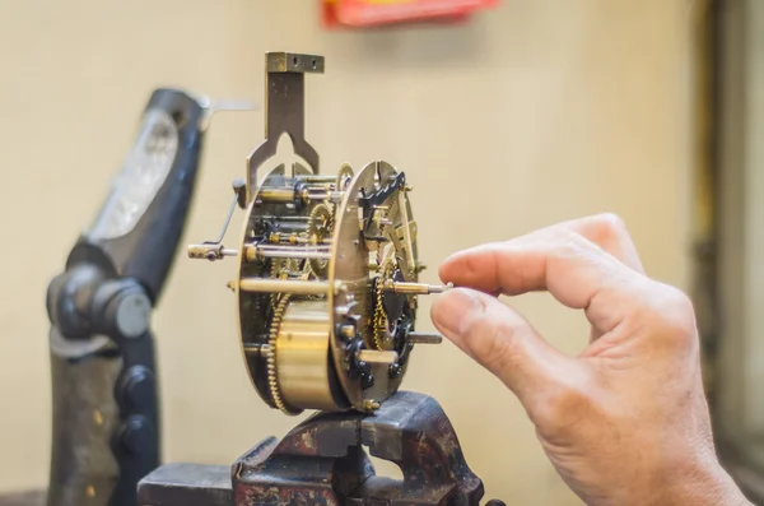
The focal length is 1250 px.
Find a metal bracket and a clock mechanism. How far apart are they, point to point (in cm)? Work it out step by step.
Metal bracket: pixel (284, 110), depth ≈ 53.6 cm
Clock mechanism: pixel (321, 267), depth ≈ 51.8 cm
Offset in the image plane ≈ 6.9 cm
Depth offset = 53.6 - 51.8 = 1.8 cm
Total distance = sqrt(offset in the image plane^2 + depth offset^2) = sqrt(6.9^2 + 1.8^2) = 7.1 cm
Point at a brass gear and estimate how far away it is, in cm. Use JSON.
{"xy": [273, 356], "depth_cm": 49.5}
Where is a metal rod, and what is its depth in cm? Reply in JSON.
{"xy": [285, 286], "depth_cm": 48.6}
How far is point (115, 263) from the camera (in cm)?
65.4
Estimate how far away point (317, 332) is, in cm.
49.1
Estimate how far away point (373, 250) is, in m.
0.514
